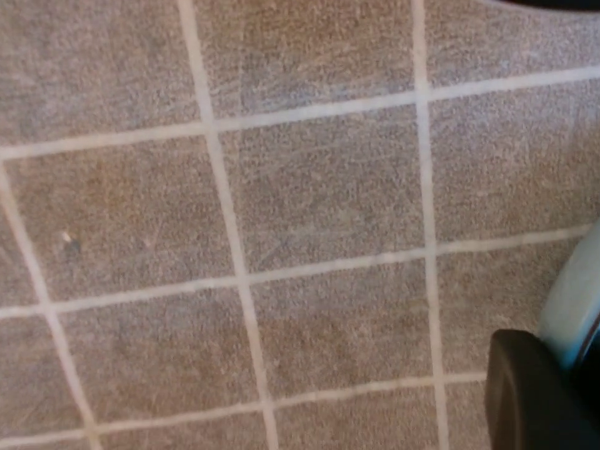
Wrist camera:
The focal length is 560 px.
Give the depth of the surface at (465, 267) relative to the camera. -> The surface at (465, 267) sits about 0.144 m away.
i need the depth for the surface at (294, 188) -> It's roughly 0.135 m from the lens.
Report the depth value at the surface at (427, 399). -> It's about 0.158 m away.
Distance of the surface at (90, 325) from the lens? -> It's 0.145 m away.
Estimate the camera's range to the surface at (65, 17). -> Roughly 0.120 m.
